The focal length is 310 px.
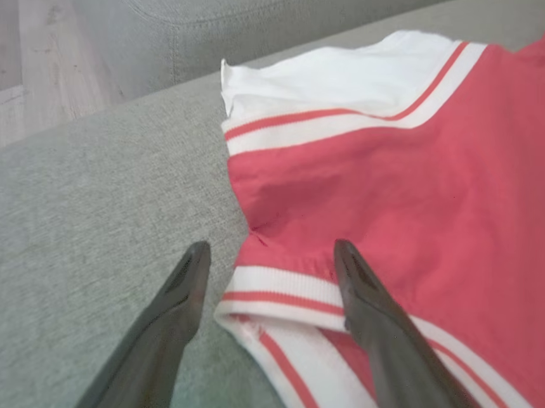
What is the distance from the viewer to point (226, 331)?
0.098 metres

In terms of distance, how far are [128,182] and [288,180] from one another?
0.081 meters

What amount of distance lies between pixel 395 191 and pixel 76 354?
0.409 feet

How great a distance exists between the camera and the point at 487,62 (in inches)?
6.35

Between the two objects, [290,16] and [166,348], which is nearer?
[166,348]

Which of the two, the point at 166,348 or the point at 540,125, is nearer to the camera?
the point at 166,348

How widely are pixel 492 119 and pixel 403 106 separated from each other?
3.9cm

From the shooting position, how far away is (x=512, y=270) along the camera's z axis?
0.103 meters

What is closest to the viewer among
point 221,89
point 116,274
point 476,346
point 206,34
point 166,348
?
point 166,348

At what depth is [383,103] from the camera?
6.22 inches

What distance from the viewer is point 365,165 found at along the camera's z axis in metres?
0.115

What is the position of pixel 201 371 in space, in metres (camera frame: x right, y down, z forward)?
(-0.022, 0.052, 0.091)

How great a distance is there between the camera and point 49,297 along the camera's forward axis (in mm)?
108

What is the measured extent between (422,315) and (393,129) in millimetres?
71

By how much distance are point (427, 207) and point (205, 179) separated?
93mm

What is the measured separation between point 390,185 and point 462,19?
0.703ft

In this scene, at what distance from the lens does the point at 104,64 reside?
33.53 inches

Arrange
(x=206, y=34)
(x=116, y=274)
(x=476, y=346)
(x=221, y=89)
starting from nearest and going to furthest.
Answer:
(x=476, y=346) < (x=116, y=274) < (x=221, y=89) < (x=206, y=34)

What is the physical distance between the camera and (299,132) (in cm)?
11.3

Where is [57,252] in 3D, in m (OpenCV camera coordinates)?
(-0.086, 0.019, 0.121)

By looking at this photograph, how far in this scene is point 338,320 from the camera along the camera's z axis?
91mm

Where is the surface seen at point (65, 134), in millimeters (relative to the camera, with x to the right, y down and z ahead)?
(-118, -40, 176)

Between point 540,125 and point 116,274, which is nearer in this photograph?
point 116,274
